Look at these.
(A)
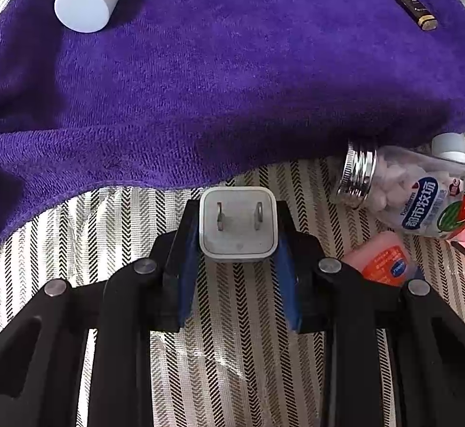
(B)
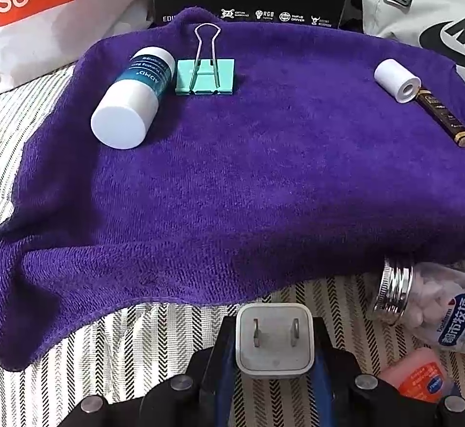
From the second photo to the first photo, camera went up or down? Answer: Down.
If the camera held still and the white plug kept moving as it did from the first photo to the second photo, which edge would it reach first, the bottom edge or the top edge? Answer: The bottom edge.
